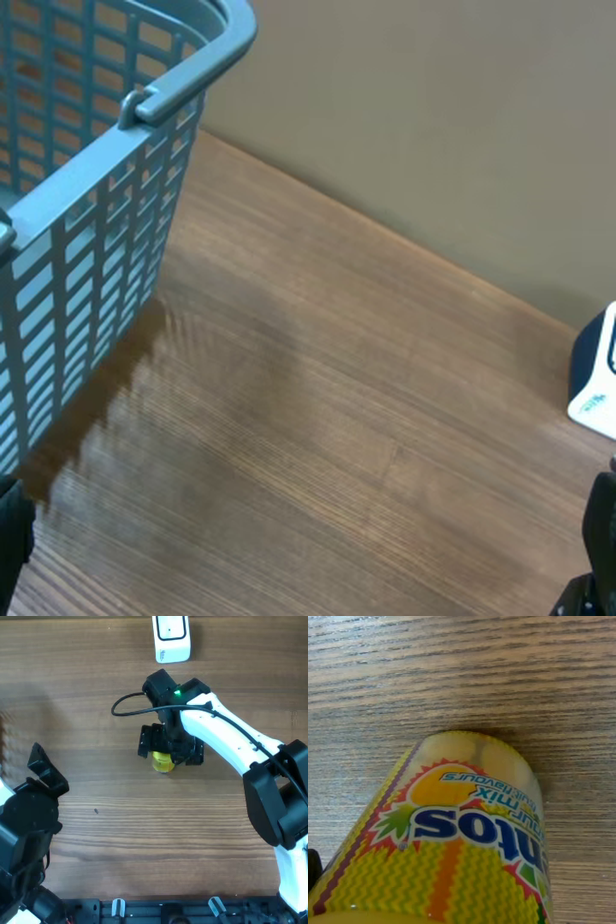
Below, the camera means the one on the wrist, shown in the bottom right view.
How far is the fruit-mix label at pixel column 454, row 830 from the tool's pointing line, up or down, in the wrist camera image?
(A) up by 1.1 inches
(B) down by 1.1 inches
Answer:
A
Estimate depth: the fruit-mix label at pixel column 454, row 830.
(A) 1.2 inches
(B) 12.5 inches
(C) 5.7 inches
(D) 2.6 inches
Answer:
D
